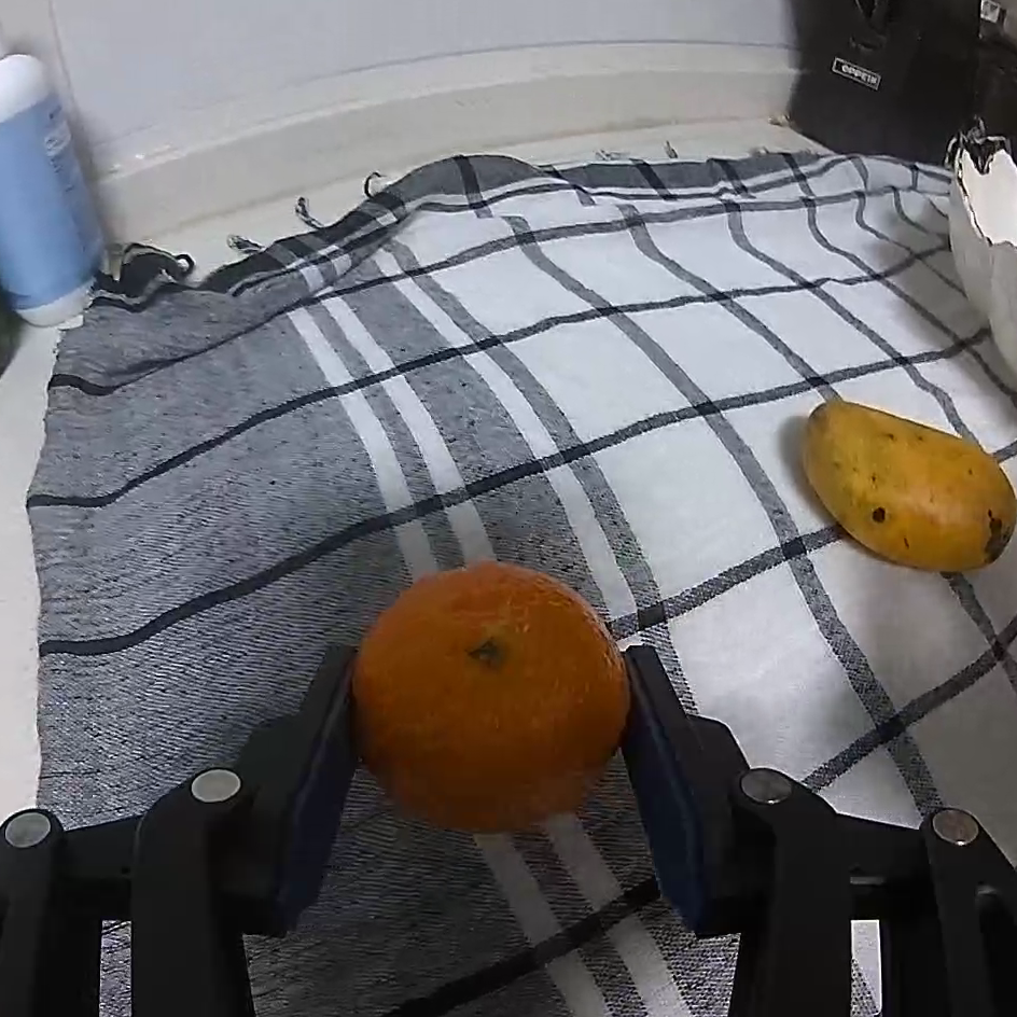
Prompt: hey, quick one: if someone slid the mango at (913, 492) over to the white scalloped bowl at (1008, 220), would it be getting closer to the camera or farther from it?
Response: Farther

Prompt: Consider the orange at (487, 682). Is the white scalloped bowl at (1008, 220) to its right or its left in the image?
Response: Right

Prompt: Going by the photo, to move the white scalloped bowl at (1008, 220) to where the checked cloth at (577, 371) is, would you go right or left?
Response: Left

Prompt: Judging by depth from the camera, is the orange at (487, 682) farther or closer than the white scalloped bowl at (1008, 220)?
Response: Closer

Prompt: Compared with the checked cloth at (577, 371), is the orange at (487, 682) farther from the camera or closer to it?
Response: Closer

Prompt: Is the orange at (487, 682) less than 4 in in width? (Y/N)
Response: Y

Prompt: In the picture, would the mango be moved right or left to get to the orange at (487, 682)?
Response: Left

